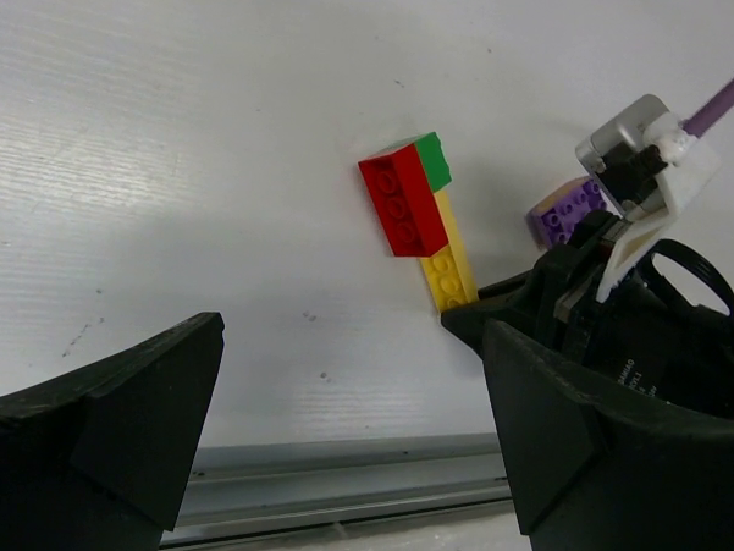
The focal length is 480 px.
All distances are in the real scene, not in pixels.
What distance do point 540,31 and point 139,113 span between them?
0.934 feet

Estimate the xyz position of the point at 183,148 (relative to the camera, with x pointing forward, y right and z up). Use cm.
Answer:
(26.3, -10.1, 7.0)

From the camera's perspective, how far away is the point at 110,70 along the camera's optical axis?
24.4 cm

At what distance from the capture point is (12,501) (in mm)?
64

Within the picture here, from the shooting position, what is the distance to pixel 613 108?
0.390 meters

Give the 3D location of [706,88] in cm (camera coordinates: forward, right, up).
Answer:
(43.5, 31.3, 17.2)

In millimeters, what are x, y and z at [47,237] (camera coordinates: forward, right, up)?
(241, -162, 19)

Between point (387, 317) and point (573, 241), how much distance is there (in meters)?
0.130

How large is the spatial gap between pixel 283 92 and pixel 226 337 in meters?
0.149

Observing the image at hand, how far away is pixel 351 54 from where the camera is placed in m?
0.295

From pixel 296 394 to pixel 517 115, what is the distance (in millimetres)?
252

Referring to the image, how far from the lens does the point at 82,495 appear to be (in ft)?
0.259

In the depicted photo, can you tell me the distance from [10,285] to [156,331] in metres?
0.073

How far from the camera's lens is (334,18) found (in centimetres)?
28.9

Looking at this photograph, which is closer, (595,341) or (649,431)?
(649,431)

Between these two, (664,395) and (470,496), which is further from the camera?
(470,496)

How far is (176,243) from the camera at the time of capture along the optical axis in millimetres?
267

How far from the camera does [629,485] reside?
64 mm

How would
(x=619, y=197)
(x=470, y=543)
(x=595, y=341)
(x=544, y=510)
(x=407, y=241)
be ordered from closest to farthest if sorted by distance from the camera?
(x=544, y=510)
(x=619, y=197)
(x=595, y=341)
(x=407, y=241)
(x=470, y=543)

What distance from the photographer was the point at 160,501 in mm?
108

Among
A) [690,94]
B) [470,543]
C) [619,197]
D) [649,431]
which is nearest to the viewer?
[649,431]

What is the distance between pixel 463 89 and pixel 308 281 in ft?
0.560
